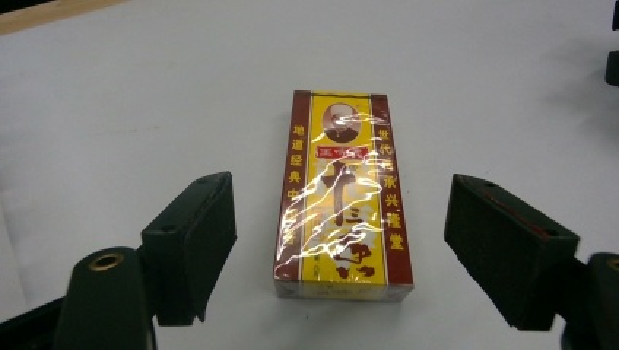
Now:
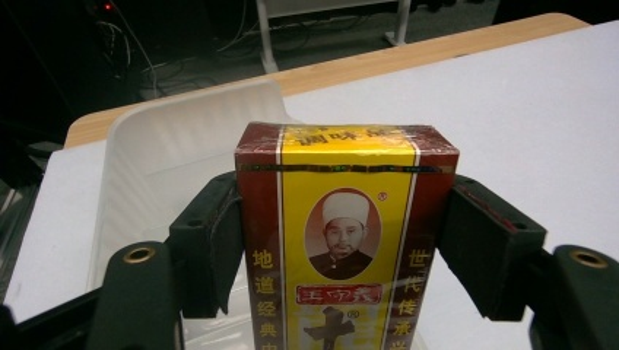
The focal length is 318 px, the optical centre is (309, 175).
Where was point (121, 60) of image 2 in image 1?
out of view
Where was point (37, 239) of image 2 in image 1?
out of view
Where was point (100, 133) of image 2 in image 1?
out of view
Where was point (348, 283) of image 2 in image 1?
moved
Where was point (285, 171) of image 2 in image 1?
moved
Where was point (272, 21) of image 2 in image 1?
out of view
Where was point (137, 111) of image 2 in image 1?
out of view
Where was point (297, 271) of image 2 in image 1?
moved
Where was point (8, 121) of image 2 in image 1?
out of view
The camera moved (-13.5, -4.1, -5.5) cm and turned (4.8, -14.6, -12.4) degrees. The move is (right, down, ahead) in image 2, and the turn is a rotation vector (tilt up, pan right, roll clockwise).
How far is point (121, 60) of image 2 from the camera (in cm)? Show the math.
Match in image 1: out of view, so can't triangulate
Depth by eye ≈ 140.2 cm
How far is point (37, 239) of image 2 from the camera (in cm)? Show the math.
Match in image 1: out of view, so can't triangulate
Depth by eye ≈ 26.9 cm
